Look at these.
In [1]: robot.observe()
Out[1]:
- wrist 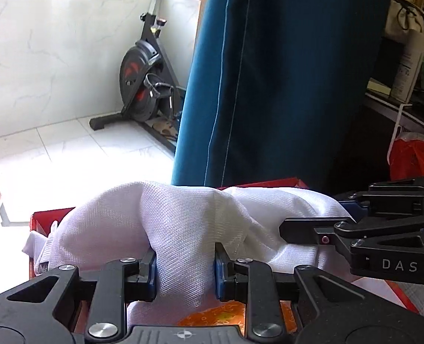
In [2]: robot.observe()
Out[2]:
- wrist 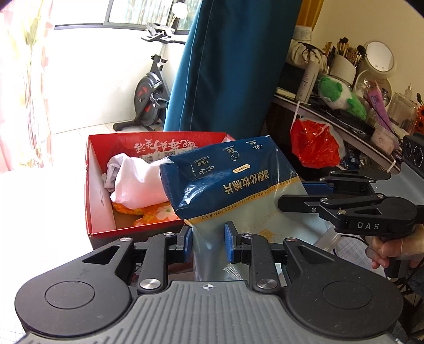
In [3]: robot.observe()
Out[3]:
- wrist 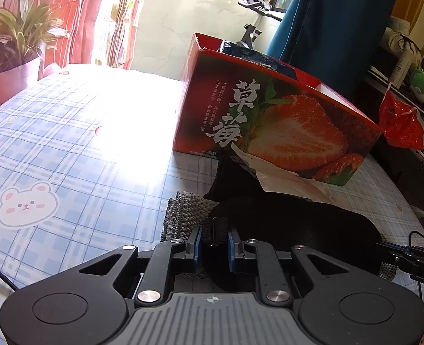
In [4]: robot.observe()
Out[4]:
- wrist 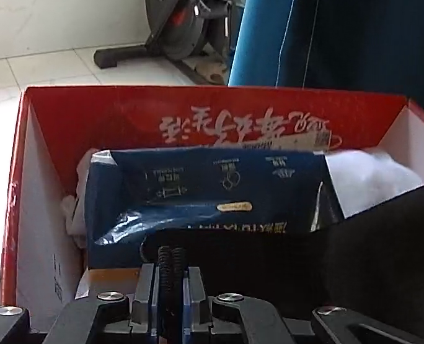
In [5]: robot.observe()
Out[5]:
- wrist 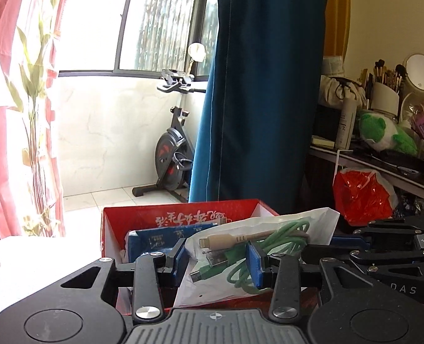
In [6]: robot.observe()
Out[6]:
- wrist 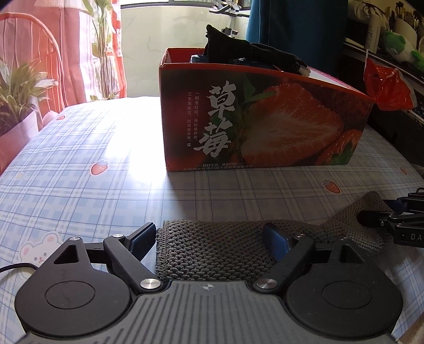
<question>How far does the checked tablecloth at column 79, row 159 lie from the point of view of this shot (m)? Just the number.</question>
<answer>0.252</answer>
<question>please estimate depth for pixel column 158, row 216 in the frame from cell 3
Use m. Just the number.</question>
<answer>0.190</answer>
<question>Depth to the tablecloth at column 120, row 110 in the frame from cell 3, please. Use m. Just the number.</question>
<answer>0.309</answer>
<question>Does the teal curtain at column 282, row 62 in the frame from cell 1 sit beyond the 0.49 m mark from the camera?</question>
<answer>No.</answer>
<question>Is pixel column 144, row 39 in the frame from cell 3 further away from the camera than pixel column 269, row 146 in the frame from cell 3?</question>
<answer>Yes.</answer>
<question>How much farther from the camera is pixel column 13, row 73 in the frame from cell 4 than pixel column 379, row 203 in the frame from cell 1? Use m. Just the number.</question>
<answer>1.481</answer>
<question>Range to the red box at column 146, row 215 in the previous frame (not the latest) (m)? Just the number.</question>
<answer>0.387</answer>
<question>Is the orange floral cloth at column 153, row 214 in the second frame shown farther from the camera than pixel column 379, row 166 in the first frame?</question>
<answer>No.</answer>
